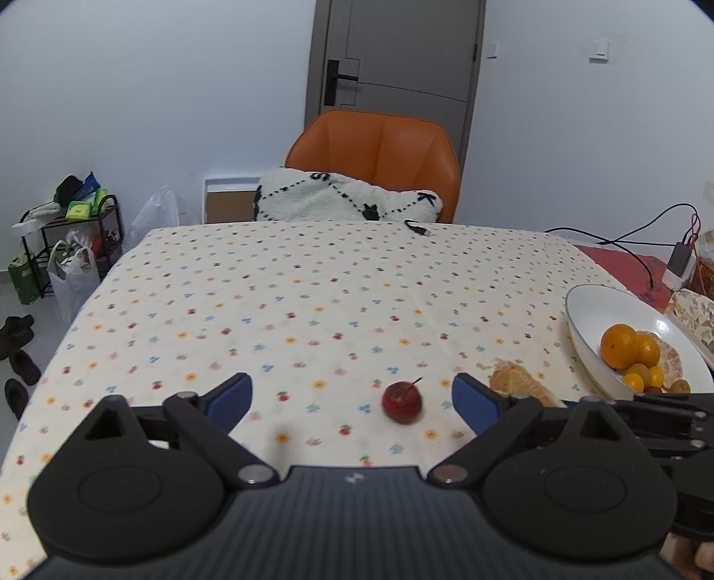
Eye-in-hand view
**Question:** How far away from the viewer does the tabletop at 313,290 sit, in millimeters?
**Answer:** 315 millimeters

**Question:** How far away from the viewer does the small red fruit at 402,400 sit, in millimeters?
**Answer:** 191 millimeters

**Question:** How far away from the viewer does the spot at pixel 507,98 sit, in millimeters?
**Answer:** 1237 millimeters

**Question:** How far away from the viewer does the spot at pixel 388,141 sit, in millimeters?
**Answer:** 868 millimeters

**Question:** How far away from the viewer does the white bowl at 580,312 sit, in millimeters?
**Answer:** 281 millimeters

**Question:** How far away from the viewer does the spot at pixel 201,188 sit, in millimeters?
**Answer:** 1495 millimeters

